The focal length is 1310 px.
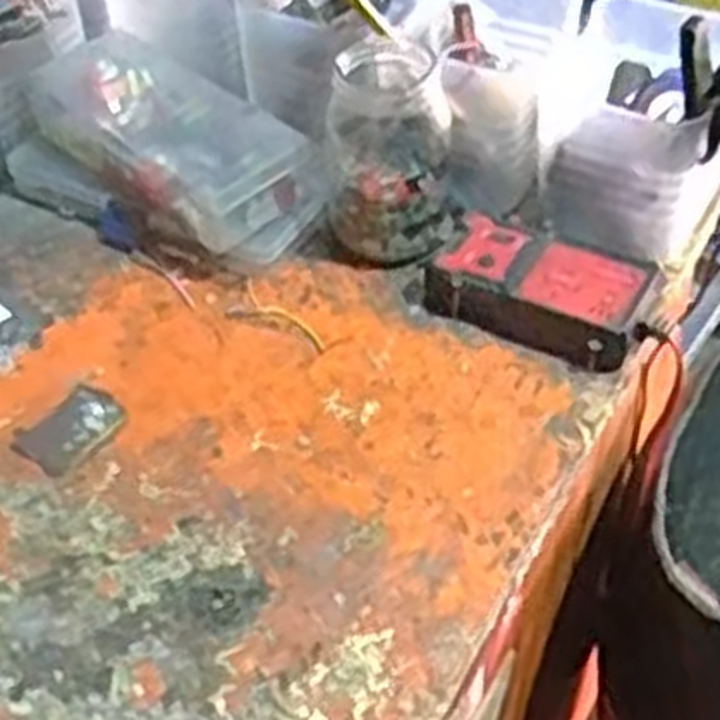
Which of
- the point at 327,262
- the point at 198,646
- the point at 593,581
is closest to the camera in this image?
the point at 198,646

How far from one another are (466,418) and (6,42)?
323 mm

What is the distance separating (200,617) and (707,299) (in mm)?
620

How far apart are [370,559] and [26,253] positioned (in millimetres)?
274

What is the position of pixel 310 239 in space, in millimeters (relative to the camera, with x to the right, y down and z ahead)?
(-27, -65, 697)

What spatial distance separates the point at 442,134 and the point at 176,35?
0.608 ft

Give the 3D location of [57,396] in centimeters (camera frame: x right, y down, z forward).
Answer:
(-14.5, 1.7, 62.9)

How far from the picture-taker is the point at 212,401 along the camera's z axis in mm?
622

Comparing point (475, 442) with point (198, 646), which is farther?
point (475, 442)

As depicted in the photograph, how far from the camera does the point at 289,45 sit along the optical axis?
0.71 m

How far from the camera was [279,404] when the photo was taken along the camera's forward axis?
61.8cm

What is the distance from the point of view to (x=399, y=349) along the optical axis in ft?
2.09

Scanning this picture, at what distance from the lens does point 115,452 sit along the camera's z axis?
60.0 centimetres

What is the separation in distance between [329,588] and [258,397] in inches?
4.57

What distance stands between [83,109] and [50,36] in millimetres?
43

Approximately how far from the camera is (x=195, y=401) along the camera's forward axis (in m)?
0.62

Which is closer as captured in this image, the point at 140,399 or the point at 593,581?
the point at 140,399

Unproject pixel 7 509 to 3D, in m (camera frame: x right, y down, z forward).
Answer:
(-0.154, 0.065, 0.579)

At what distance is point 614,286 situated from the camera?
64.0 centimetres

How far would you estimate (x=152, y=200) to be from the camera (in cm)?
68.7

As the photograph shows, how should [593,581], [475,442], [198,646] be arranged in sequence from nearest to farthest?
[198,646] < [475,442] < [593,581]

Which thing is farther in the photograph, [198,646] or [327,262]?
[327,262]

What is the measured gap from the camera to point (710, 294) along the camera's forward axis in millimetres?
1040
